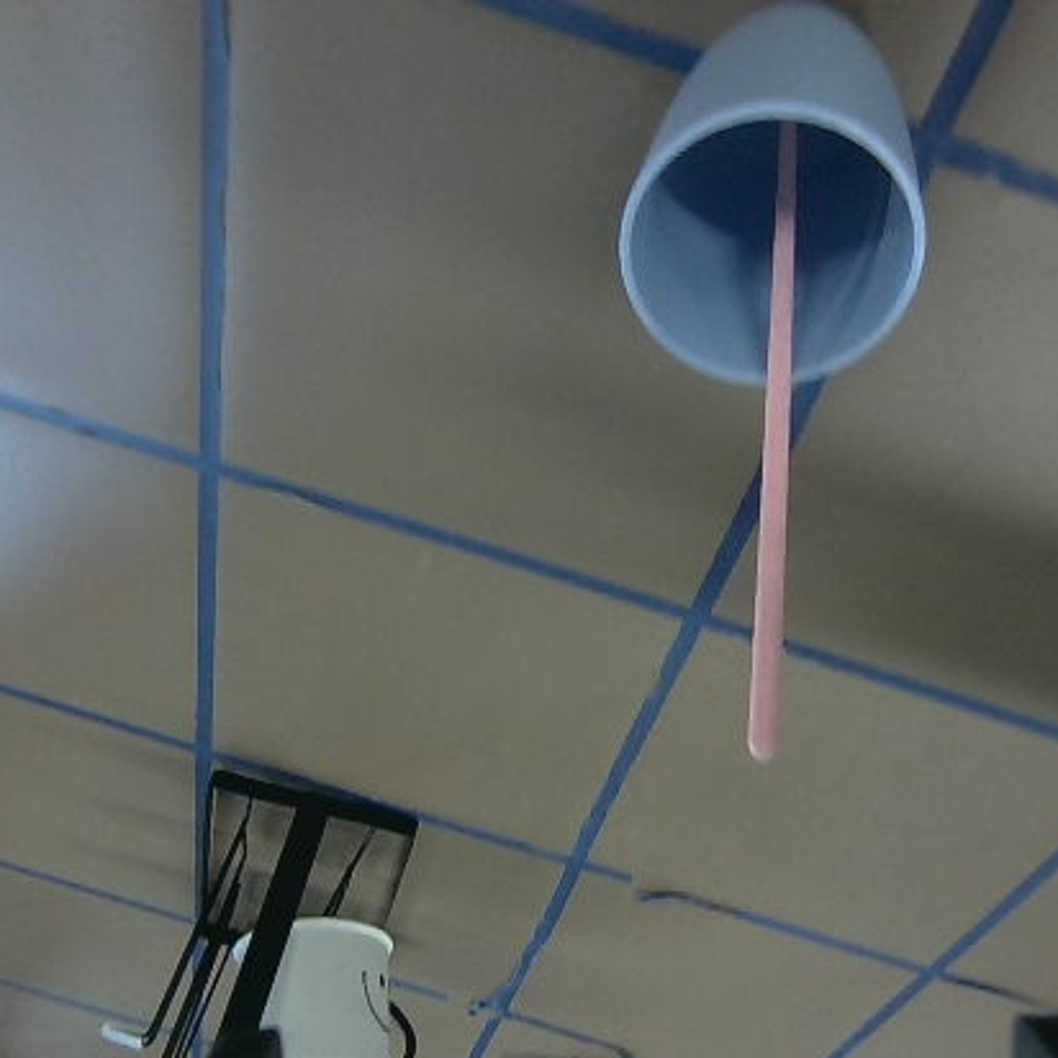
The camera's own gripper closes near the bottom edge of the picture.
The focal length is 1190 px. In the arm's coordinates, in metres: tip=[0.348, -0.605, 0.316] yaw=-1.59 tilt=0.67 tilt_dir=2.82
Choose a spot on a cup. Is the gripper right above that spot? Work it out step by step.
Cup: pixel (776, 222)
Where the gripper would land: (787, 237)
Offset right in the image ≈ -0.004 m
Offset up in the image ≈ 0.001 m
Image right, in the arm's axes = (cos(yaw), sin(yaw)) = (cos(-1.59), sin(-1.59)) = (-0.019, -1.000)
Image up, in the arm's axes = (-sin(yaw), cos(yaw)) = (1.000, -0.019)
Move = offset right · image right + offset up · image up = -0.004 · (-0.019, -1.000) + 0.001 · (1.000, -0.019) = (0.001, 0.004) m
Goal = tip + move = (0.348, -0.605) + (0.001, 0.004) = (0.349, -0.601) m
Length of the move = √(0.001² + 0.004²) = 0.004 m
Lined up (within 0.02 m)? 0.004 < 0.02, so yes
